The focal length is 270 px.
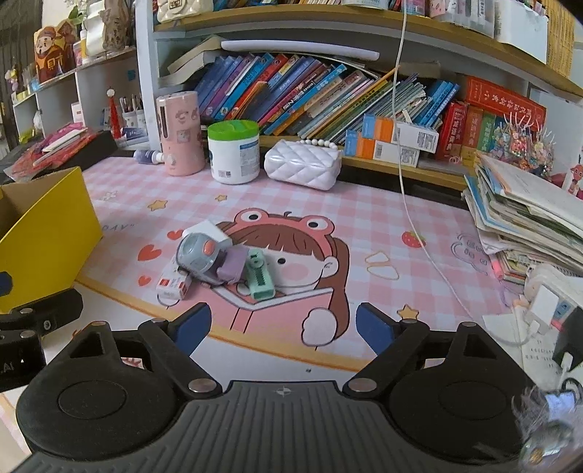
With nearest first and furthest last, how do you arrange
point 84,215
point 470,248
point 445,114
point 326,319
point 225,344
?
point 225,344 → point 326,319 → point 84,215 → point 470,248 → point 445,114

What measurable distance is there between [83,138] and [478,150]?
1084mm

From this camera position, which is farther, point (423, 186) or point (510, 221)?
point (423, 186)

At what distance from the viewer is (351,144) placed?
498mm

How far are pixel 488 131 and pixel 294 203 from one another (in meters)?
0.500

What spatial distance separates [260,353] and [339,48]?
20.85 inches

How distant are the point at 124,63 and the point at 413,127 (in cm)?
105.5

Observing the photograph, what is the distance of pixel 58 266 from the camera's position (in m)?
0.258

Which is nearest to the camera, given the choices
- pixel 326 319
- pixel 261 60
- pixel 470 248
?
pixel 326 319

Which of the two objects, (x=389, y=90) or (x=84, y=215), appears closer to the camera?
(x=84, y=215)

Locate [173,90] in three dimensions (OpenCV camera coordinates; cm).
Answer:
(-27.0, -37.9, 56.5)

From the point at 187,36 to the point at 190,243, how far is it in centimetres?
61.7

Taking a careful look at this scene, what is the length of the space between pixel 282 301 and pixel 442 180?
40.5cm

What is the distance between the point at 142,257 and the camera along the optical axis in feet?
1.091

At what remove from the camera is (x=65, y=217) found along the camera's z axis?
0.273 metres

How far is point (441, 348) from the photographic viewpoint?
7.3cm

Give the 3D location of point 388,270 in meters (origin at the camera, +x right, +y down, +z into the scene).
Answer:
(0.134, 0.037, 0.321)

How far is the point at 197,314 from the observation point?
0.385ft

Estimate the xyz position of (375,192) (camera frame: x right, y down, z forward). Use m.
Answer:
(0.175, -0.091, 0.478)

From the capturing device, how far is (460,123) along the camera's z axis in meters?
0.448

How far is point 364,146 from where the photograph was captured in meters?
0.491

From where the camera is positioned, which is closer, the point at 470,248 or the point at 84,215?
the point at 84,215

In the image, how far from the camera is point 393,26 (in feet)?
1.202
